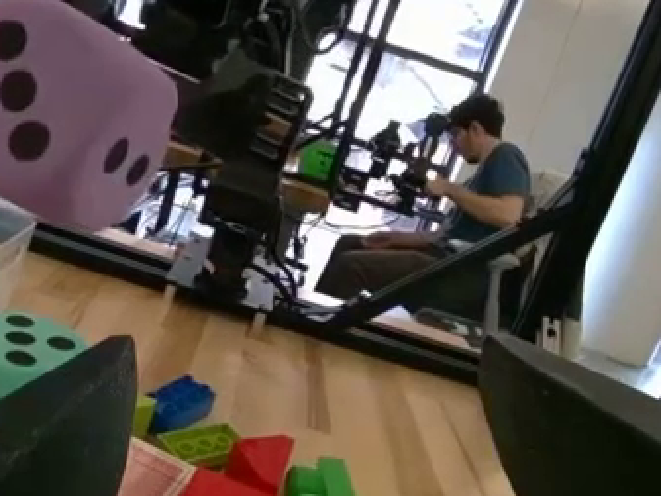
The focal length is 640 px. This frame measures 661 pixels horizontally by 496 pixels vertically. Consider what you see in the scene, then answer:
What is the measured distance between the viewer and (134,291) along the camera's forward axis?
2.279 feet

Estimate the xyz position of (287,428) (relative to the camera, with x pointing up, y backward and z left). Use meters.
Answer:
(-0.149, -0.524, 0.037)

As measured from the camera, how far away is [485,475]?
563 mm

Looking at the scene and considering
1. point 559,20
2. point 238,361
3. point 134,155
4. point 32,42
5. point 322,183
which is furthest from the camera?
point 559,20

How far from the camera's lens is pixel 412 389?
0.700 metres

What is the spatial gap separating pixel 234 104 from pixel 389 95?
4.176 m

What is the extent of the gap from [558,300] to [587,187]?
13.1 centimetres

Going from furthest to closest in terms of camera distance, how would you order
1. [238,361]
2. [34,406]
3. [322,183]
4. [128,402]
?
1. [322,183]
2. [238,361]
3. [128,402]
4. [34,406]

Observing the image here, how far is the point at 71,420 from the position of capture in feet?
0.241

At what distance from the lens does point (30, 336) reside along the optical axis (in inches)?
13.97

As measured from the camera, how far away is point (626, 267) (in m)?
4.156

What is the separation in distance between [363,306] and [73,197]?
0.507 metres

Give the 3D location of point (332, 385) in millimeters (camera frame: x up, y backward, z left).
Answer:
(-137, -639, 0)

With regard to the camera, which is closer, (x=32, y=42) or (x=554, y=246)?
(x=32, y=42)

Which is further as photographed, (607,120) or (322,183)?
(322,183)

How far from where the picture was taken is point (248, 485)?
1.287 feet

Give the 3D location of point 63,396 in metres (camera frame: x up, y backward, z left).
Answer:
(-0.019, -0.076, 0.033)

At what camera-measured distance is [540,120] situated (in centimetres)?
430.6

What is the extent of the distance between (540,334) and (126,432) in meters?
0.714

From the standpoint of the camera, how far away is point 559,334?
750 mm

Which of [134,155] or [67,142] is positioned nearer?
[67,142]

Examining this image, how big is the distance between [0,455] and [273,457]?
1.234ft

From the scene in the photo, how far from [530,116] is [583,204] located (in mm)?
3807
